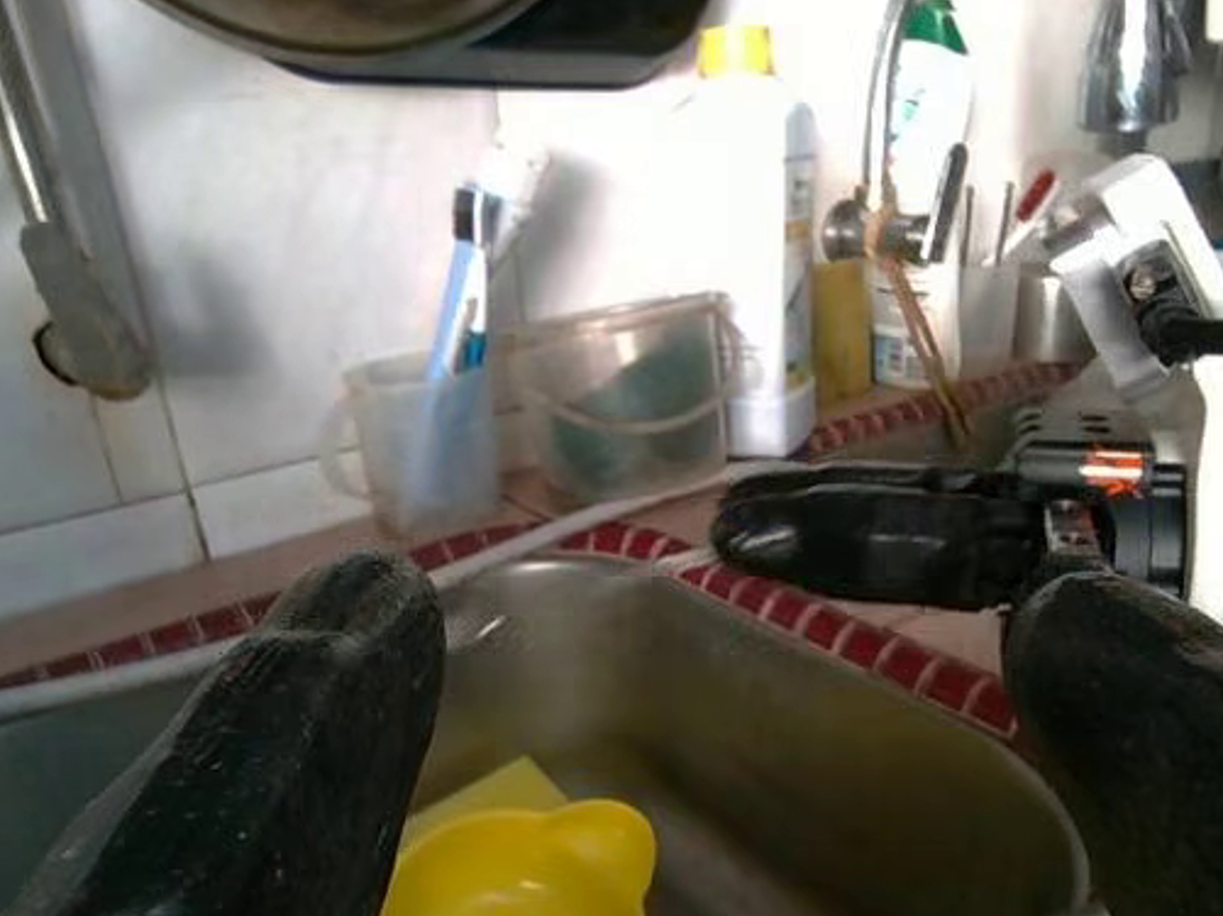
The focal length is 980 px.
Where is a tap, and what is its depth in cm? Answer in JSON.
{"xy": [1136, 54], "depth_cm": 51.7}
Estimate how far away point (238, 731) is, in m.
0.066
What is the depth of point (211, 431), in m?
0.474
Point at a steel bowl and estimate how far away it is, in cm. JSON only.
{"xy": [306, 10], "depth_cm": 40.4}
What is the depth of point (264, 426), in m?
0.490
